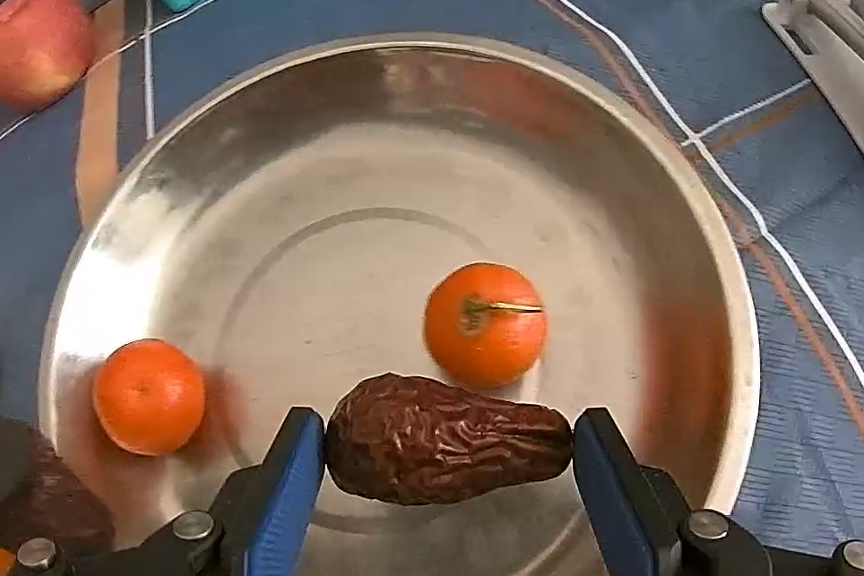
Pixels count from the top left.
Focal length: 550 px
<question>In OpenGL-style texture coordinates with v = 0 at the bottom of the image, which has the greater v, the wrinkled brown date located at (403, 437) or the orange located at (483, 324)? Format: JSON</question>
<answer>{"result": "the orange"}</answer>
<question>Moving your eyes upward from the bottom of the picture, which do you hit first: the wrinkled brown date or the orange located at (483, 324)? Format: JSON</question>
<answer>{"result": "the wrinkled brown date"}</answer>
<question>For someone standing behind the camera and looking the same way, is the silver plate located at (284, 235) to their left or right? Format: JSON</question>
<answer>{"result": "left"}</answer>
